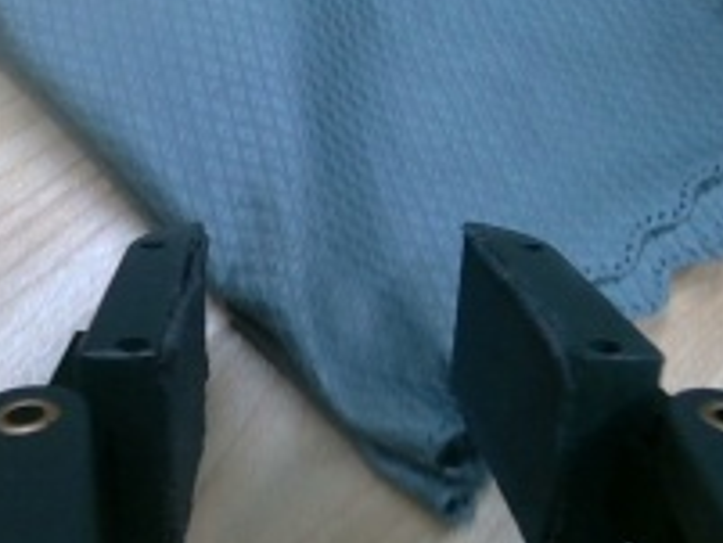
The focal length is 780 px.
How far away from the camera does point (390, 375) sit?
97mm

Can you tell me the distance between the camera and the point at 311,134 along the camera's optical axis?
11.1 centimetres

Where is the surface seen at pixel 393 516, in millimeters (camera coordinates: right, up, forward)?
(4, -32, 104)

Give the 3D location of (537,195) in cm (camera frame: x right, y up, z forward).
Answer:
(2.5, 1.1, 11.7)

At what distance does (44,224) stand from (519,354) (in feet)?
0.246

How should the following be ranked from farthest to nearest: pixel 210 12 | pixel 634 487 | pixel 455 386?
pixel 210 12 → pixel 455 386 → pixel 634 487

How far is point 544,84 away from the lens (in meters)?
0.133

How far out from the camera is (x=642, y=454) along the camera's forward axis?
7.4 centimetres

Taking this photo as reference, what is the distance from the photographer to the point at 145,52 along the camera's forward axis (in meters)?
0.113

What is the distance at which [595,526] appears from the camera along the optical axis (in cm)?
7.6

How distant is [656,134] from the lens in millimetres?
129

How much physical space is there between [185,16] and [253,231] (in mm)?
40

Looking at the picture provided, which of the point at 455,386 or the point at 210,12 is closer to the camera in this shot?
the point at 455,386

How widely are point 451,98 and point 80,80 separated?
0.188ft

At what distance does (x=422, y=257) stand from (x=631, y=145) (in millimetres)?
43

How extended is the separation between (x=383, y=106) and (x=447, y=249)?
1.06 inches

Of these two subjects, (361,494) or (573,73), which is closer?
(361,494)

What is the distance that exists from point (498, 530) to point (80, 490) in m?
0.063

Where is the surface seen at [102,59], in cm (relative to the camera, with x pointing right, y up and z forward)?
(-3.9, 3.2, 11.1)

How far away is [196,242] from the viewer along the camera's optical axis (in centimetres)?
9.0

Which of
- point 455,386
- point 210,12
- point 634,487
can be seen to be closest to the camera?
point 634,487

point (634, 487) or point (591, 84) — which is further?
point (591, 84)

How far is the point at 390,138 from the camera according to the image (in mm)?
117
